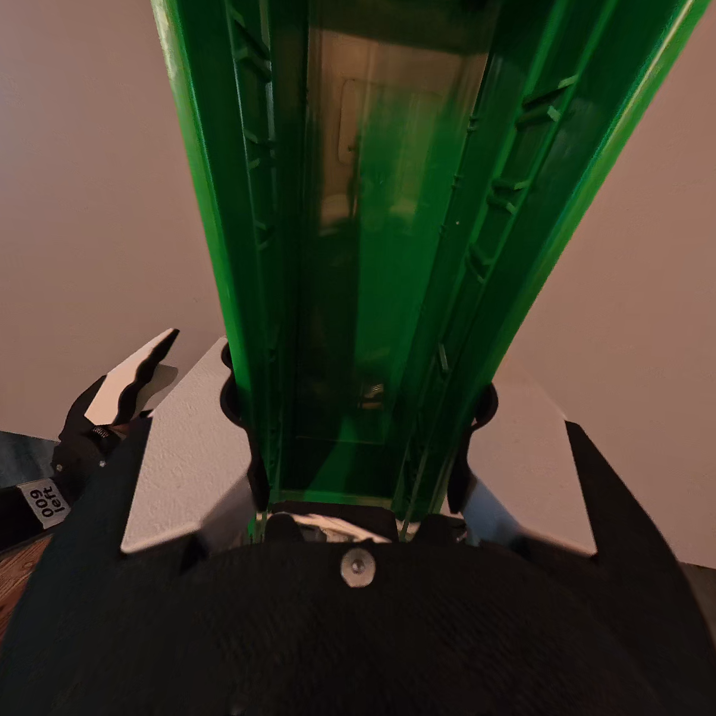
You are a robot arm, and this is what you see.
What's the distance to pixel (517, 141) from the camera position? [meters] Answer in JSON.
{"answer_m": 0.098}
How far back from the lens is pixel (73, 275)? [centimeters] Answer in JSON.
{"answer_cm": 38.5}
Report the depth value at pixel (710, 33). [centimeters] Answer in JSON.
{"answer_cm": 22.8}
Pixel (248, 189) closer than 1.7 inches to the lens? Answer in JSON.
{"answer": false}
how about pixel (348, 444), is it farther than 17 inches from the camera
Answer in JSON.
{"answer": false}
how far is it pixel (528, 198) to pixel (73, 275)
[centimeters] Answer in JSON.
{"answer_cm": 51.3}
